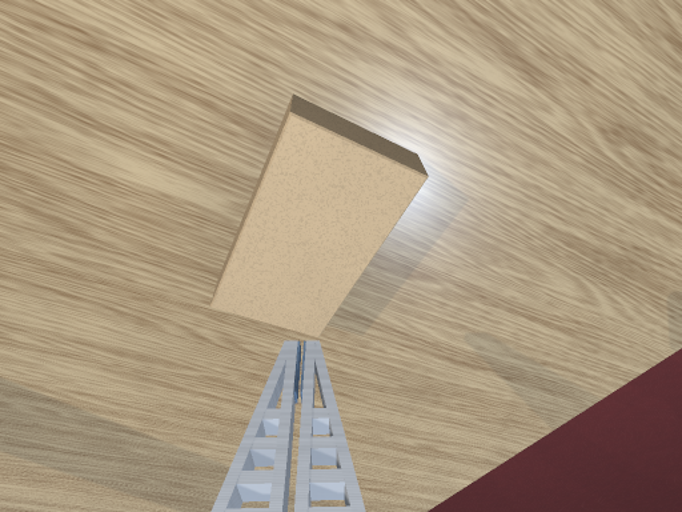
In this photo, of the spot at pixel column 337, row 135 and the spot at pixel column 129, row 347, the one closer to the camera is the spot at pixel column 337, row 135.
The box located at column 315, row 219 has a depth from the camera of 16cm.
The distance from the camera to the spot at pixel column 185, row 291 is 21cm.
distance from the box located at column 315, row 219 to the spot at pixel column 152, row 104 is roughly 8cm
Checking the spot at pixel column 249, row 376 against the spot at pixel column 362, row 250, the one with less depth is the spot at pixel column 362, row 250.
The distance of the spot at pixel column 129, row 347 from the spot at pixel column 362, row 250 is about 16cm.
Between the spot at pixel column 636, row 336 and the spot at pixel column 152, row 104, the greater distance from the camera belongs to the spot at pixel column 636, row 336.
